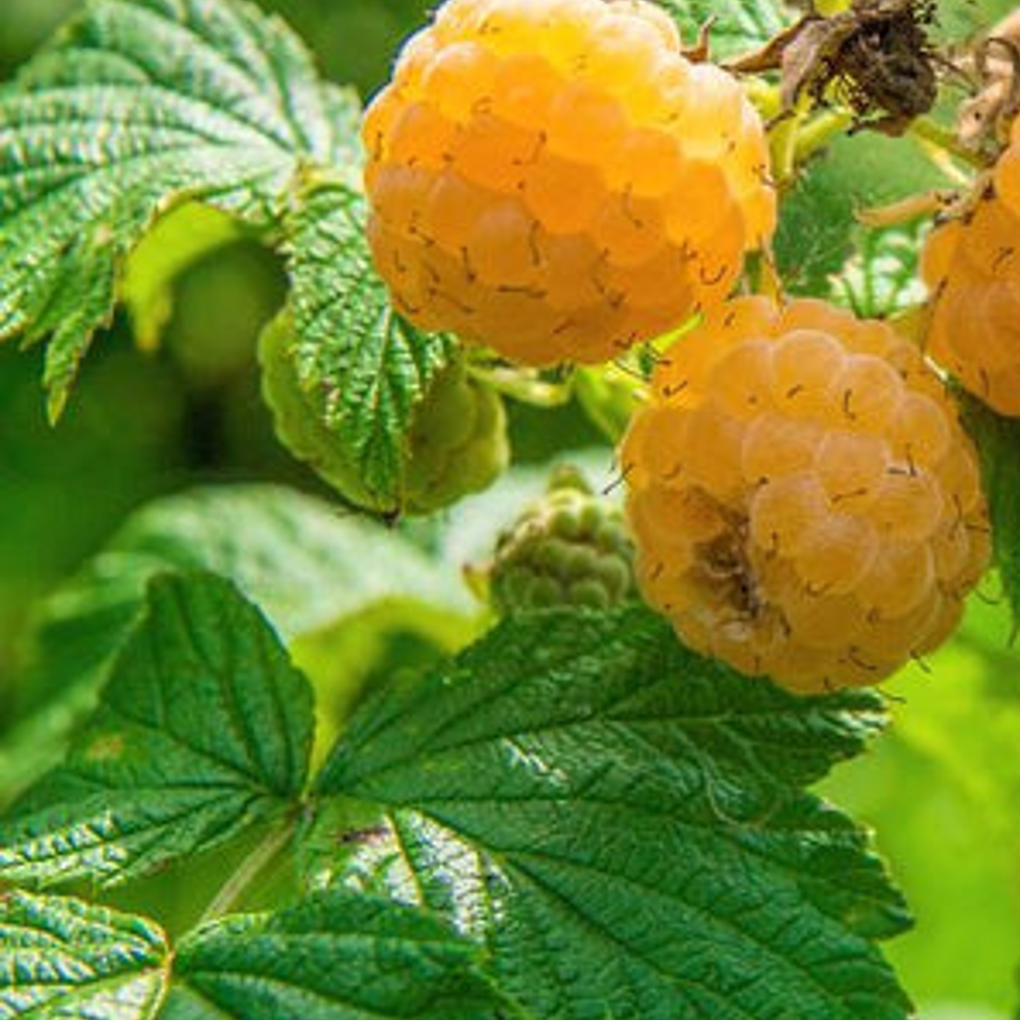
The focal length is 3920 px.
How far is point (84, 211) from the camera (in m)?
0.20
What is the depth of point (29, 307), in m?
0.20
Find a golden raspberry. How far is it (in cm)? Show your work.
Pixel: (561, 173)
Edge pixels: (362, 128), (771, 221)
Span in the image = √((771 − 362)² + (221 − 128)²) = 419 px
Physical span ≈ 1.9 cm
Depth = focal length × physical span ÷ span in the image = 3920 × 1.9 ÷ 419 = 17.8 cm
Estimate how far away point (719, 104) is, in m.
0.18
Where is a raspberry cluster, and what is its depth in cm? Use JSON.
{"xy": [678, 200], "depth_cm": 17.7}
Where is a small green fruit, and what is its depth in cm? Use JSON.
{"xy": [561, 551], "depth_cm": 21.1}
